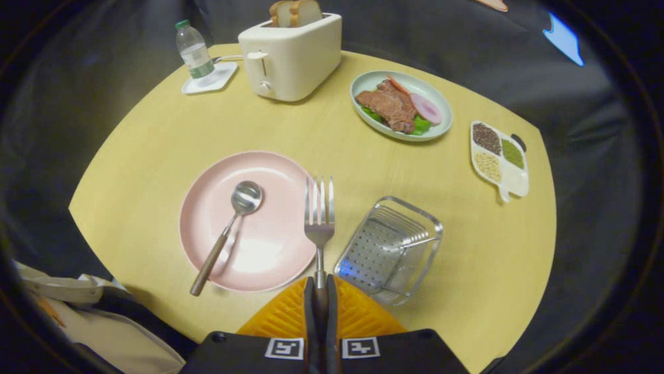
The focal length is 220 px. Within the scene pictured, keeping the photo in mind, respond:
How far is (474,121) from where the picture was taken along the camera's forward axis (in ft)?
1.21

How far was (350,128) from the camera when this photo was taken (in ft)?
1.21

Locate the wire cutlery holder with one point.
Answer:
(390,248)

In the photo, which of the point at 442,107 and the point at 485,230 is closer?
the point at 485,230

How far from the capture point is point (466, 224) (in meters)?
0.29

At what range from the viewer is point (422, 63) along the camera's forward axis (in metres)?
0.51

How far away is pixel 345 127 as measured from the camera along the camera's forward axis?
36.8cm

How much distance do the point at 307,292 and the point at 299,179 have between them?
20.7cm

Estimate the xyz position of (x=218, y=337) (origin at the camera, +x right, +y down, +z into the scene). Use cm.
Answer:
(-4.4, 6.9, 5.7)

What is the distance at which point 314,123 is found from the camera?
372 mm

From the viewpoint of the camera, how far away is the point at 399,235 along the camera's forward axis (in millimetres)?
275

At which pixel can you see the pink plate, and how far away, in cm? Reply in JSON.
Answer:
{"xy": [271, 252], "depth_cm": 26.5}

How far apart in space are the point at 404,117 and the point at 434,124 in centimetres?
9.0

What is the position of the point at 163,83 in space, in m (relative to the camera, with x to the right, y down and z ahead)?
(-0.520, -0.381, 0.454)

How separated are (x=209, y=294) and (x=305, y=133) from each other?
1.075 ft

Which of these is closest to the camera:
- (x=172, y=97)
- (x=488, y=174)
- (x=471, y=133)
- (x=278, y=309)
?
(x=278, y=309)

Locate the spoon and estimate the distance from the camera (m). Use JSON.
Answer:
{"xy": [228, 232], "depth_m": 0.254}

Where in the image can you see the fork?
(319, 218)

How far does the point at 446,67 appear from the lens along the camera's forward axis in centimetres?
47.5

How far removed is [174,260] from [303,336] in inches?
11.64

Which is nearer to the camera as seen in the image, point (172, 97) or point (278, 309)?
point (278, 309)
